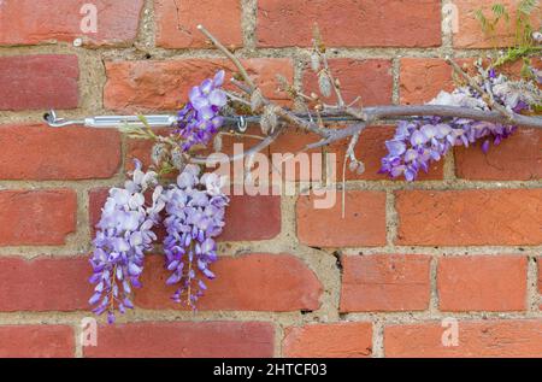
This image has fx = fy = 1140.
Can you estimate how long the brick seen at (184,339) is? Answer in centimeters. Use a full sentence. From one end to the other, the brick seen at (184,339) is roughly 22.2 centimeters.
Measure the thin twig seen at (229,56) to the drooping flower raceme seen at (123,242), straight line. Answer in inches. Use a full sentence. distance from the thin twig seen at (229,56) to the drooping flower raceme seen at (123,242) is roughly 9.1 inches
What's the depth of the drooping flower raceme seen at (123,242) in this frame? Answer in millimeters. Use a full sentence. Along the camera's viewing axis, the drooping flower raceme seen at (123,242) is 1236 millimeters out.
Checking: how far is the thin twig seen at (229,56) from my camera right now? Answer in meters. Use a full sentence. The depth of the thin twig seen at (229,56) is 1.210 meters.
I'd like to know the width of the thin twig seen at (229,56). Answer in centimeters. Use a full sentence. To grasp the thin twig seen at (229,56), the gripper must open about 0.6 centimeters.
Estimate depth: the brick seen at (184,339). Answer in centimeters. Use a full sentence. Relative to the camera, the brick seen at (184,339) sits at a depth of 132.5 centimeters.
